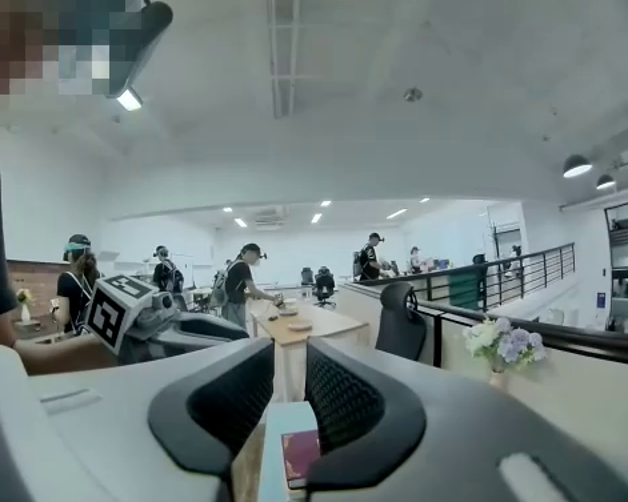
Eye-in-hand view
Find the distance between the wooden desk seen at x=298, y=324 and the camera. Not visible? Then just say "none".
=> Estimated at 1.7 m.
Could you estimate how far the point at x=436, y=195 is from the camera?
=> 2.7 m.
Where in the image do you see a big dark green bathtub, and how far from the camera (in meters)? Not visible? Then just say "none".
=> none
